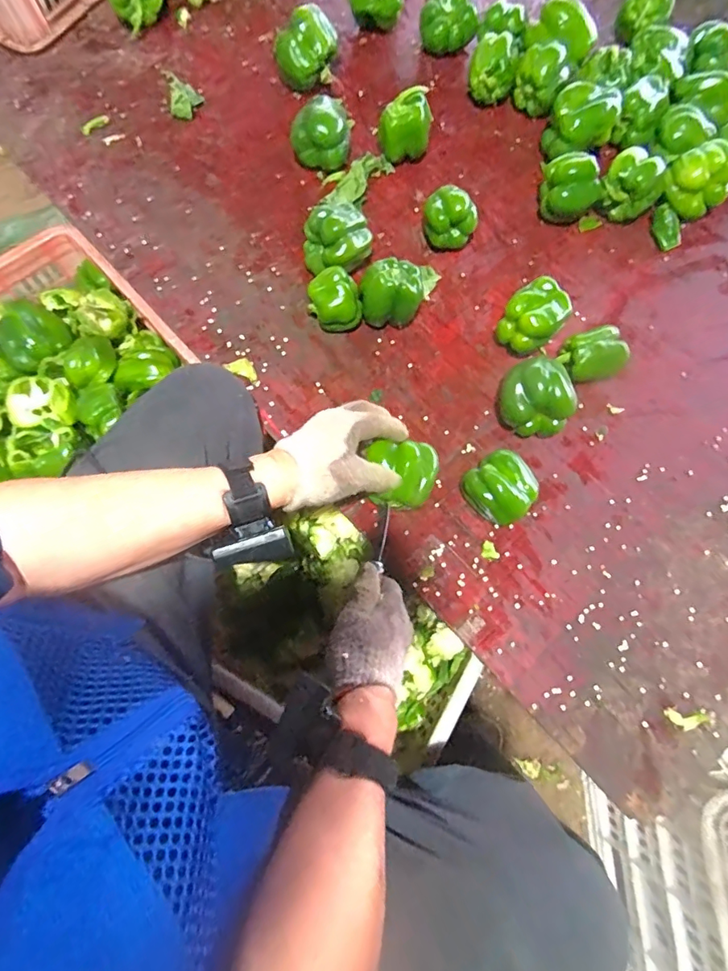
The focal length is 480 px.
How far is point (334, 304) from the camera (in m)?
0.551
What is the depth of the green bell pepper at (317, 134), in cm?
64.9
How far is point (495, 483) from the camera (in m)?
0.486
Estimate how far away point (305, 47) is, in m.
0.649
